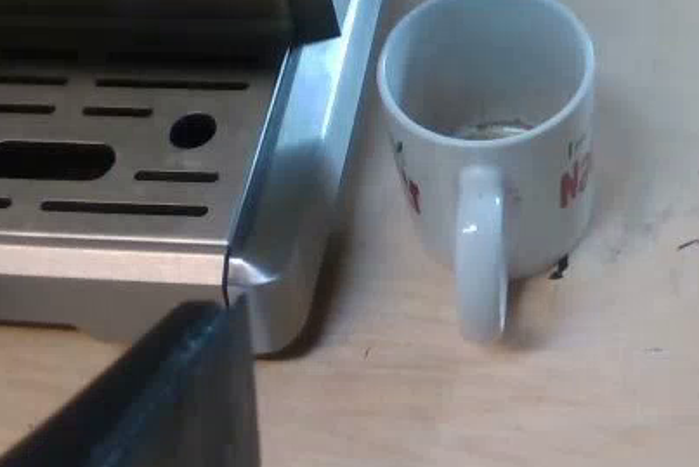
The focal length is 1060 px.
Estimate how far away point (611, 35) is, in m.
0.528
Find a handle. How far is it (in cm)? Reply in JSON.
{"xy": [477, 254], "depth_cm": 36.6}
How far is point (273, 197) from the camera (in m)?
0.411
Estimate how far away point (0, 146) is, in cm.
43.7
